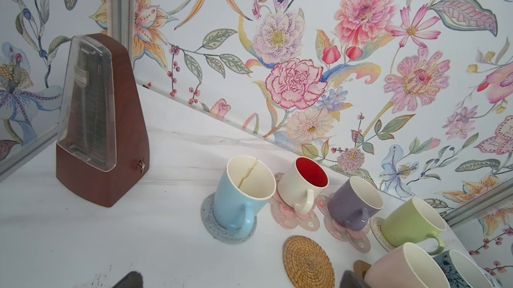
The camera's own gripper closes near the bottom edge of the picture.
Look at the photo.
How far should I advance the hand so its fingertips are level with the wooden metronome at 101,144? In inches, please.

The wooden metronome at 101,144: 7.2 in.

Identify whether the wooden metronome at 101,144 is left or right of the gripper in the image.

left

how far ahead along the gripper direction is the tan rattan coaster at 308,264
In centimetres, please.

About 19.8 cm, forward only.

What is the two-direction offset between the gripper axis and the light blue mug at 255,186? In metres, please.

To center the light blue mug at 255,186 on the tool axis, the gripper moves 0.028 m to the right and 0.099 m down.

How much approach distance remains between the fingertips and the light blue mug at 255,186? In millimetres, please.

245 mm forward.

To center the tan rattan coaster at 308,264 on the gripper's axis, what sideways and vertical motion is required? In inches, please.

It's 4.9 in to the right and 9.0 in down.

